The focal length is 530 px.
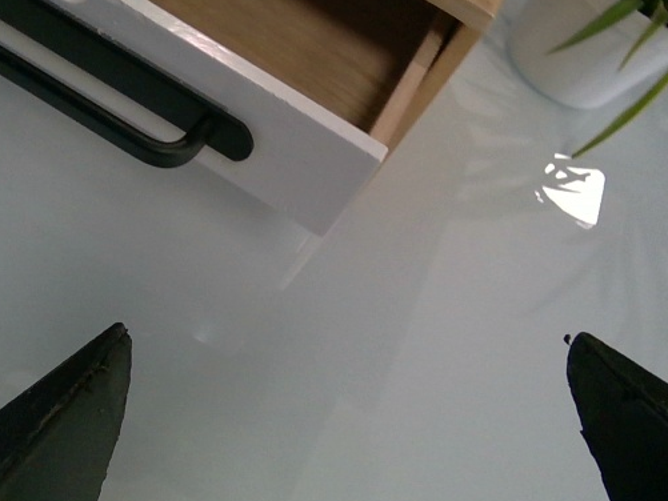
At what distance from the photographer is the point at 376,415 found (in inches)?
15.37

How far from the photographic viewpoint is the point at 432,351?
42.8 cm

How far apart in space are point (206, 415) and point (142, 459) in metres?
0.05

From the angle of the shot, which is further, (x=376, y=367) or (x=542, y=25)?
(x=542, y=25)

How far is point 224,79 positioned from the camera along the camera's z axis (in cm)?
21.9

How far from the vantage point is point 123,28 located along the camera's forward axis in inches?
8.77

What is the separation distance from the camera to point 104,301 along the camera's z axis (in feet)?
1.17

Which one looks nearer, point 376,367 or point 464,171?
point 376,367

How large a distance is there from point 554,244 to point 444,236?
4.76 inches

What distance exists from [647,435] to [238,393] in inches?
12.19

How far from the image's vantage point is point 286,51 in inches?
12.45

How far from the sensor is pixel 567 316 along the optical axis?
49.0 centimetres

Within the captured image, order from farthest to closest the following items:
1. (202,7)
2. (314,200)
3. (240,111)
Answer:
(202,7), (314,200), (240,111)

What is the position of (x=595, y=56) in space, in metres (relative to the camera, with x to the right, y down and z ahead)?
(0.254, -0.189, 0.520)

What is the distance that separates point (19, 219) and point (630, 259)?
55.4cm

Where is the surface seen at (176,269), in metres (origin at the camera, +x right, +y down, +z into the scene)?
(-0.114, 0.014, 0.381)

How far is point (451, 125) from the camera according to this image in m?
0.54

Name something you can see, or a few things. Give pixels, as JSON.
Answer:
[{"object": "white pot", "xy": [572, 29]}]
